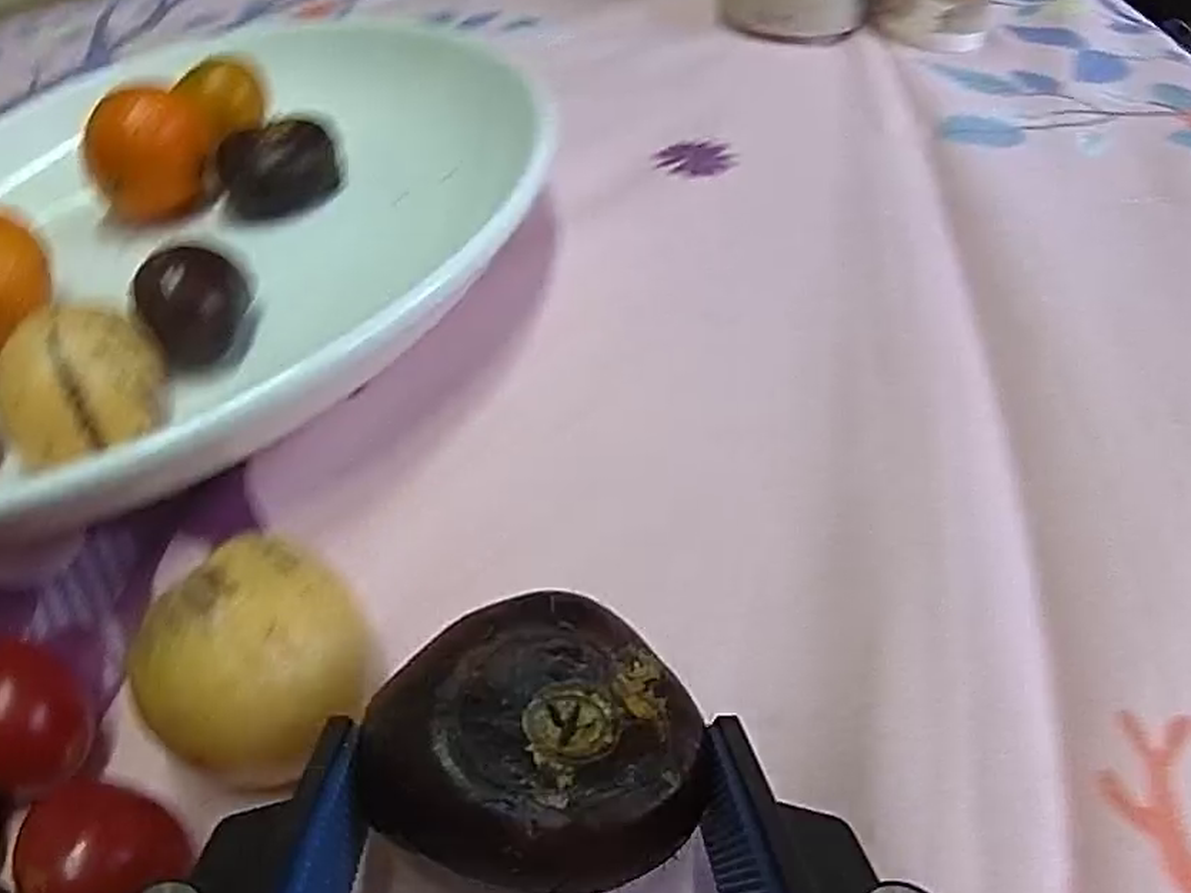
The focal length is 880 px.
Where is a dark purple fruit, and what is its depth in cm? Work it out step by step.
Position in the image: (527, 750)
Endpoints: (426, 647), (640, 875)
Size in the image = sqrt((640 - 426)^2 + (875 - 647)^2) = 313 px
Real size: about 4.1 cm
Depth = focal length * real size / size in the image = 880 * 4.1 / 313 = 11.5 cm
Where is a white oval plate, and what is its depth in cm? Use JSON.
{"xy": [447, 137], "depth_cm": 25.4}
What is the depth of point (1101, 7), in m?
0.352
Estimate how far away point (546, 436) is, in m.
0.190
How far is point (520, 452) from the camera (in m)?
0.187
